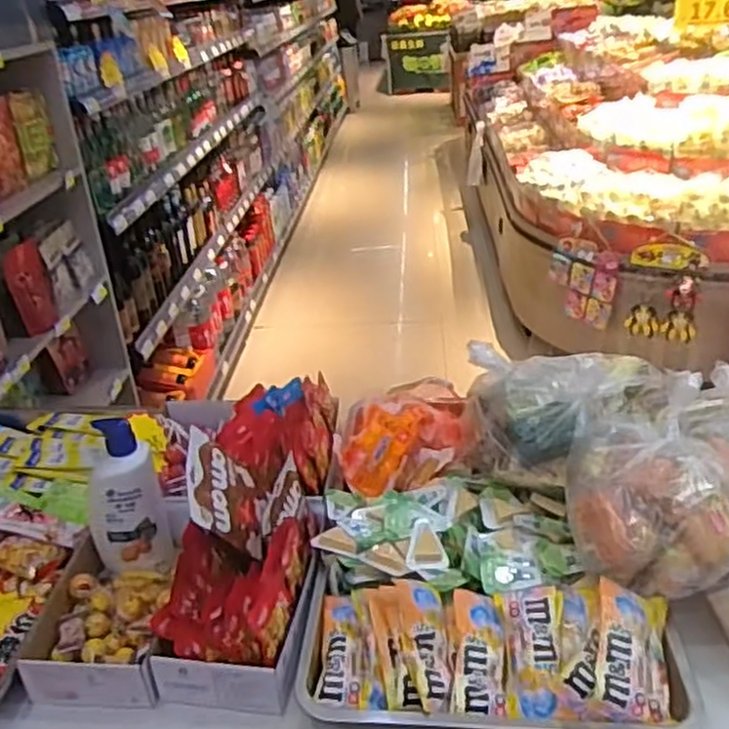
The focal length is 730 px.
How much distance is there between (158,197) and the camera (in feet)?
7.704

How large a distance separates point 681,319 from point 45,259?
2026 millimetres

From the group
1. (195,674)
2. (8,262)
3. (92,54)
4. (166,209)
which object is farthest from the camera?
(166,209)

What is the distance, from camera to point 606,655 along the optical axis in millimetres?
727

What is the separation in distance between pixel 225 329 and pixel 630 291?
1536mm

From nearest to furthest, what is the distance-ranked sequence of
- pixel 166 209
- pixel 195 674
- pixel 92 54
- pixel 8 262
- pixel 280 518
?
1. pixel 195 674
2. pixel 280 518
3. pixel 8 262
4. pixel 92 54
5. pixel 166 209

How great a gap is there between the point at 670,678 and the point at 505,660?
0.542ft

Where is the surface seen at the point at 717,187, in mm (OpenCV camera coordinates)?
(1164, -583, 2444)

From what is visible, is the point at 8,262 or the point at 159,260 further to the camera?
the point at 159,260

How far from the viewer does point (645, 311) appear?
2595 millimetres

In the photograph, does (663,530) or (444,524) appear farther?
(444,524)

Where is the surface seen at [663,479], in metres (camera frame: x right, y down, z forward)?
(0.321, 0.124, 0.802)

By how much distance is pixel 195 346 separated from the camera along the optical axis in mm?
2670

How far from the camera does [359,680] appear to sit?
30.11 inches

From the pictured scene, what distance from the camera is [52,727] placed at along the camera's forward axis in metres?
0.776

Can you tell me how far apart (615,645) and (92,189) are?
1661 mm

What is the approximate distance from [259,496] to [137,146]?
1.653 metres

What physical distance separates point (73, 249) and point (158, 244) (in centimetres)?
55.6

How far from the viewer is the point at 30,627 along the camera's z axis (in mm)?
840

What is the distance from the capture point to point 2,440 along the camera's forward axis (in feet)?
3.789

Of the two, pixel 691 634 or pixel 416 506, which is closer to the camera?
pixel 691 634

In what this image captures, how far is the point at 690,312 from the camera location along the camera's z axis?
2.533 metres

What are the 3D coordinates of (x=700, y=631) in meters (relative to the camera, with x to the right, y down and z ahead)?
(0.364, 0.290, 0.813)
